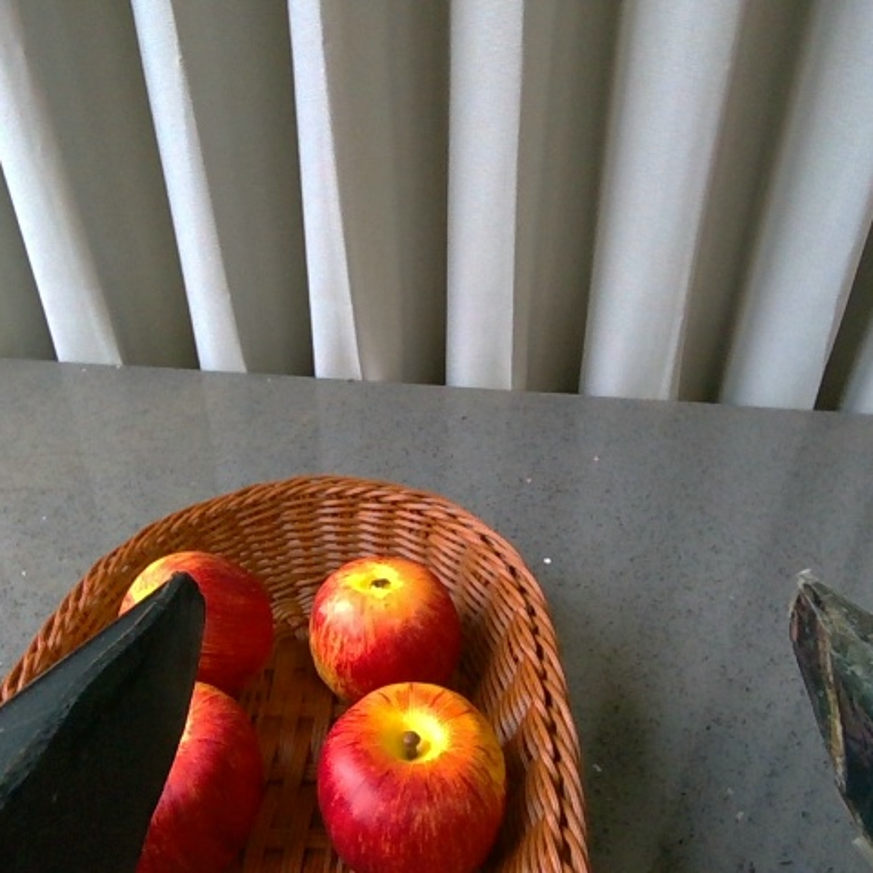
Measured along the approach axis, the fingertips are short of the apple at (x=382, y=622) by 16 cm.
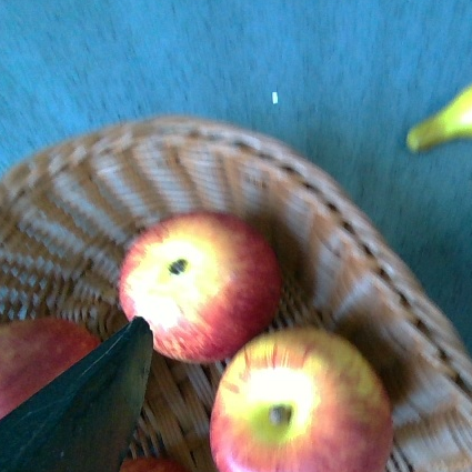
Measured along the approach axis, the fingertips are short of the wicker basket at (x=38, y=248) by 13 cm.
